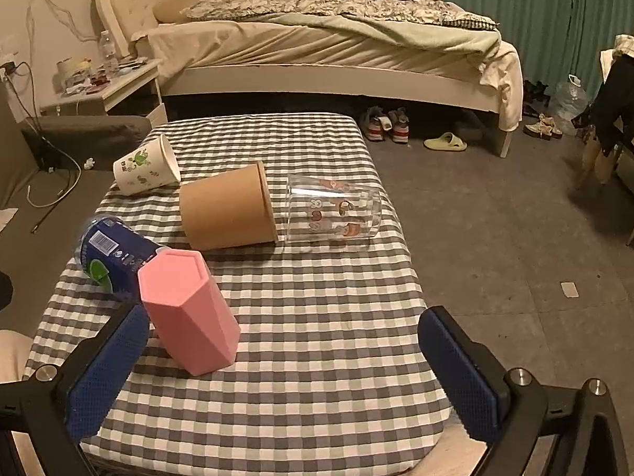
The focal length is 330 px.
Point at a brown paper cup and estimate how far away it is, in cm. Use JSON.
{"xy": [228, 209], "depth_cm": 29.9}
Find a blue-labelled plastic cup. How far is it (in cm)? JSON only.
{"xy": [115, 251], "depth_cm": 25.8}
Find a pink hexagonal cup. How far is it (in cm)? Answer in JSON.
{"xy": [188, 314], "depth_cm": 19.2}
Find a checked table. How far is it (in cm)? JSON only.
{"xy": [312, 385], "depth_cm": 22.9}
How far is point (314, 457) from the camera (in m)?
0.18
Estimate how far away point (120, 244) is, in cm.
26.5
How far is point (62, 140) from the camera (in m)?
0.86
